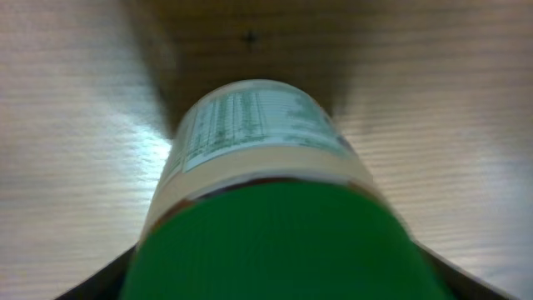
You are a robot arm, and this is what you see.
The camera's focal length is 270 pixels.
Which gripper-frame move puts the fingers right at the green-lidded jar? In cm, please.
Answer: right: 0.2 cm / up: 3.9 cm / back: 3.4 cm
